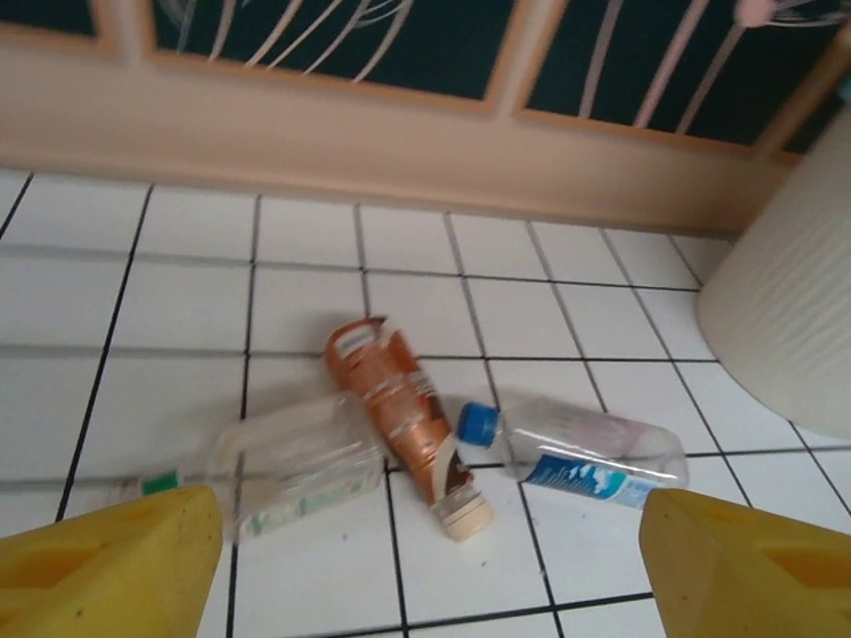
From the wrist camera's view, if the gripper slides left, is it moving toward or away from the blue-labelled bottle at (560, 445)?
(A) away from (B) toward
A
Is the blue-labelled bottle at (560, 445) closer to the image's left edge than to its right edge?
(A) no (B) yes
A
